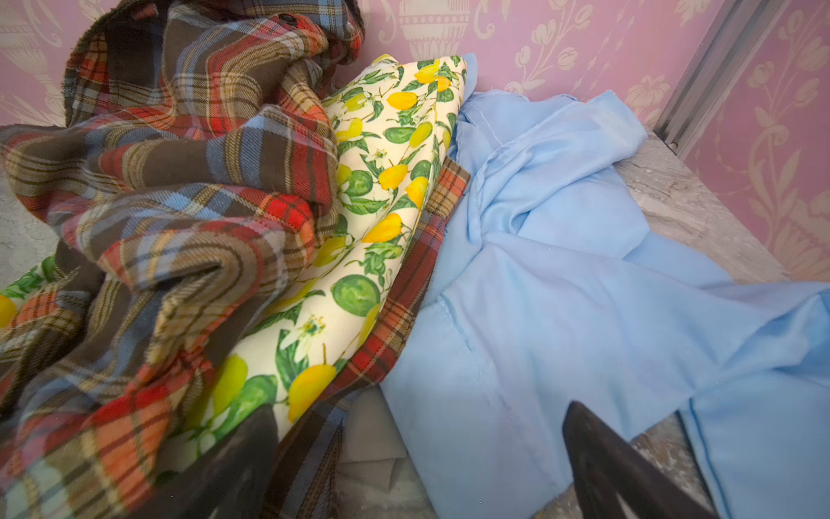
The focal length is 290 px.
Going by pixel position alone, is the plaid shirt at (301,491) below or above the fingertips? below
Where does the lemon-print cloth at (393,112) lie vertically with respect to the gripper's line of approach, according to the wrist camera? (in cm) up by 7.7
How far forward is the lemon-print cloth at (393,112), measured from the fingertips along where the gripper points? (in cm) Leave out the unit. 18.5
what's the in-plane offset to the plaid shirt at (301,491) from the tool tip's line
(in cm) left by 4.8 / down by 5.3
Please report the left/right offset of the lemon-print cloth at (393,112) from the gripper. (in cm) left by 1.5
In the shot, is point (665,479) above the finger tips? no
